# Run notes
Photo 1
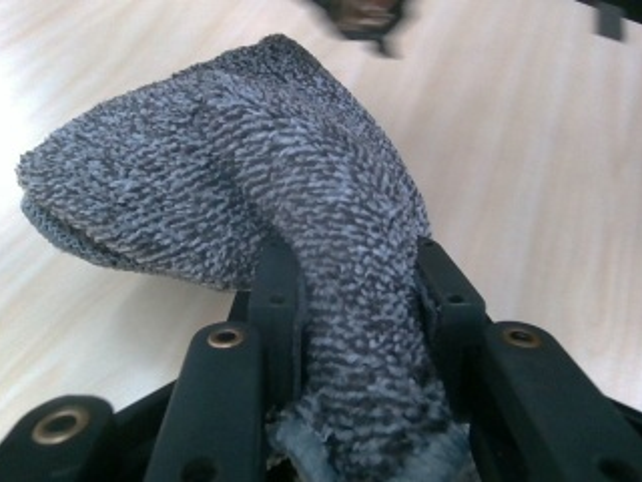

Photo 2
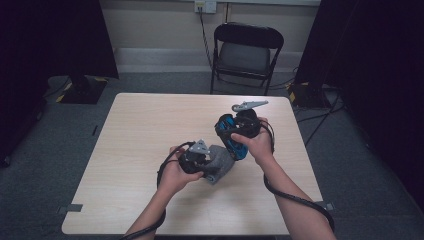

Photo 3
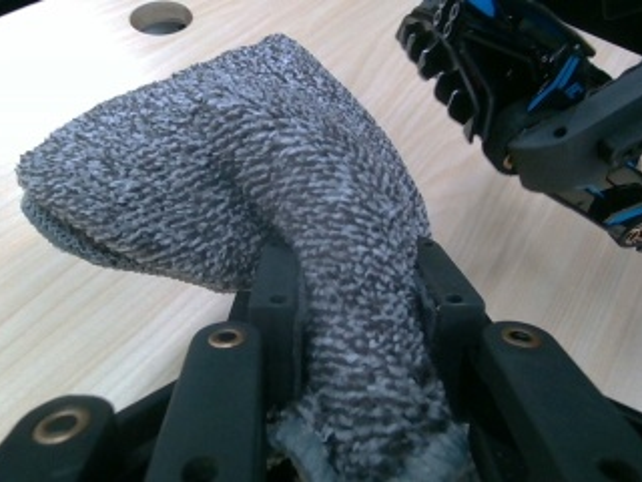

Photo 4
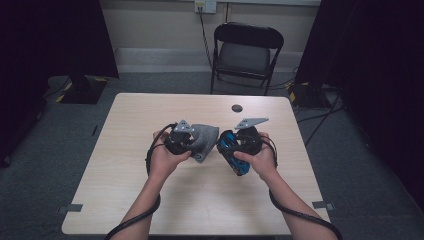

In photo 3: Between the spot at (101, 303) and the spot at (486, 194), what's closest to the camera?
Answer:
The spot at (101, 303) is closer to the camera.
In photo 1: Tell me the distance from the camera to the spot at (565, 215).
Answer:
Somewhere near 9.1 in.
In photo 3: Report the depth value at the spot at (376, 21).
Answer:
The spot at (376, 21) sits about 14.8 in away.
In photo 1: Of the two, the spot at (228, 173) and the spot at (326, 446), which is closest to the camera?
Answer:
The spot at (326, 446).
